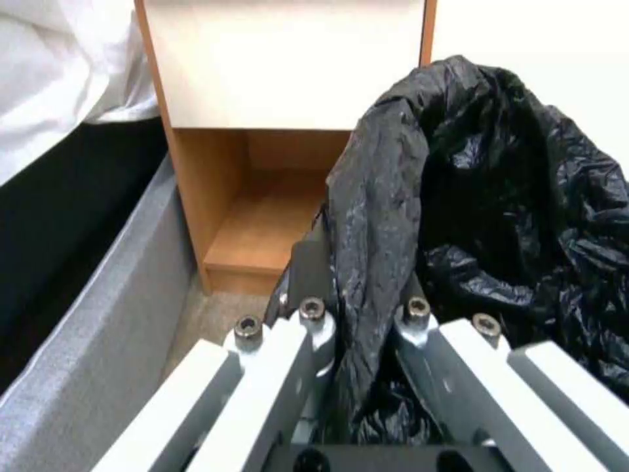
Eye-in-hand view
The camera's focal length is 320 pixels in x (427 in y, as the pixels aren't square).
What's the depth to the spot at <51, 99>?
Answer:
30.9 cm
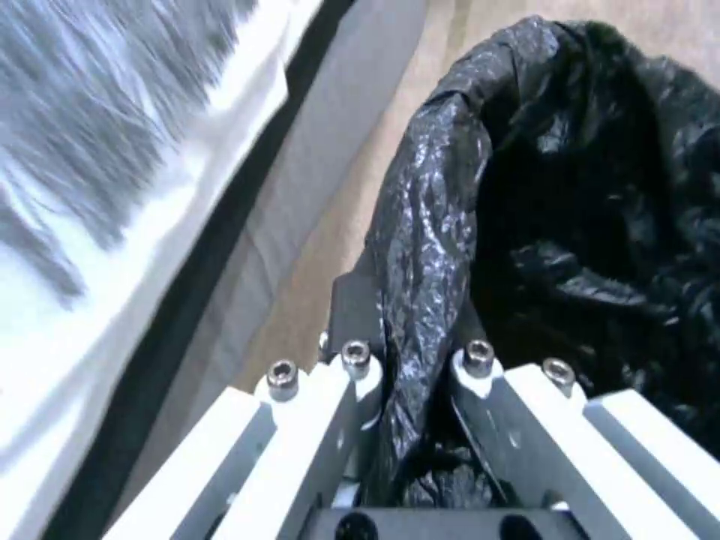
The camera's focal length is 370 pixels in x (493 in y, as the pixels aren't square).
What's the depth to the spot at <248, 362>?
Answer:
58.8 cm
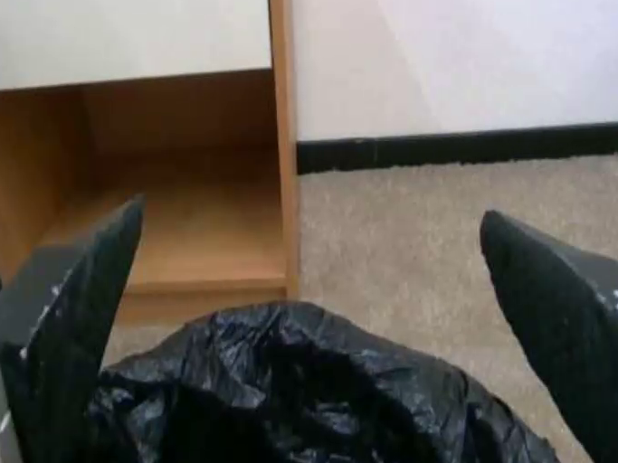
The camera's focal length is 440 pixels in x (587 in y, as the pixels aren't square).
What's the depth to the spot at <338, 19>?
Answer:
74.4 cm
